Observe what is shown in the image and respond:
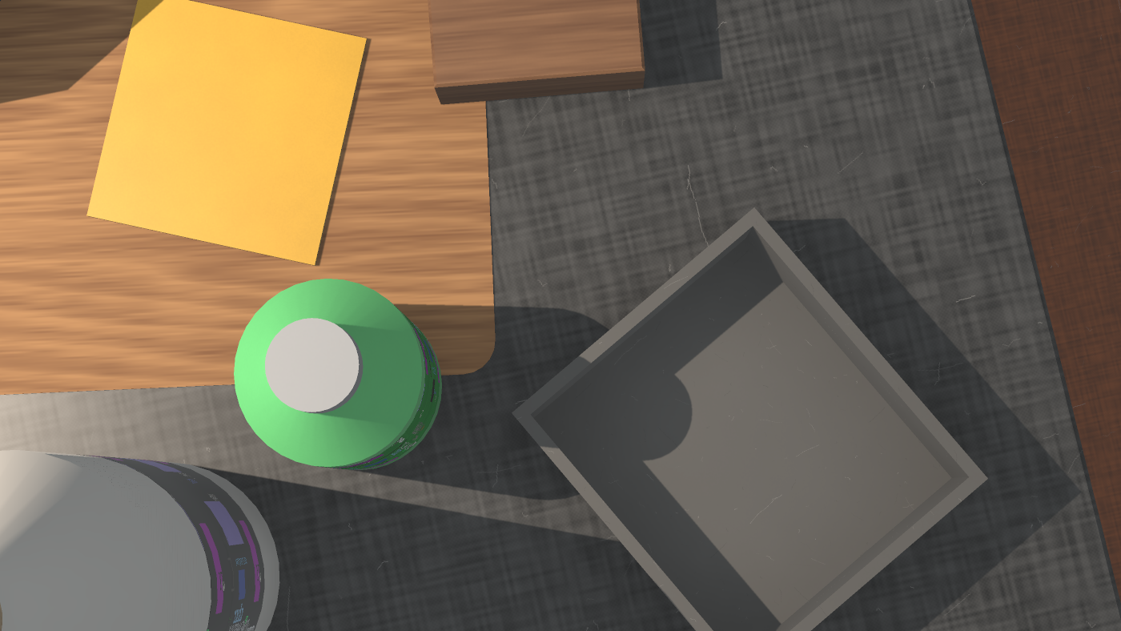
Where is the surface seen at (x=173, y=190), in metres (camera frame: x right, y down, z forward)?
(-0.148, -0.048, 0.878)

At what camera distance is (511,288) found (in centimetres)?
87.6

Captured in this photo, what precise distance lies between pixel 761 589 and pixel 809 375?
0.08 metres

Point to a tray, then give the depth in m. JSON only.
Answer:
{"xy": [749, 440], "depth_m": 0.867}

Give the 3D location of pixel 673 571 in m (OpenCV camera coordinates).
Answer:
(0.043, 0.096, 0.864)

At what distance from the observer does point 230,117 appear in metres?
0.88

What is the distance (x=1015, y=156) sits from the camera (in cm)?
165.3

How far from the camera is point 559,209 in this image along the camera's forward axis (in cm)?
87.8

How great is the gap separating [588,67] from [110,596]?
30.9cm

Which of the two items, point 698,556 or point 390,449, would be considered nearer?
point 390,449

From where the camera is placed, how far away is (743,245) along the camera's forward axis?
873 mm

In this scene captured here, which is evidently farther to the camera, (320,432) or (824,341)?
(824,341)

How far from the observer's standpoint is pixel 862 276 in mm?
874

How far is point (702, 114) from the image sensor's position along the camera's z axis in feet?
2.89

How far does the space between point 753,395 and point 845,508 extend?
0.06 m

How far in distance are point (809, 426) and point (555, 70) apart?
0.17 metres

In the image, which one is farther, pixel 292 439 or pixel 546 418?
pixel 546 418

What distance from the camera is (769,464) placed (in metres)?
0.87
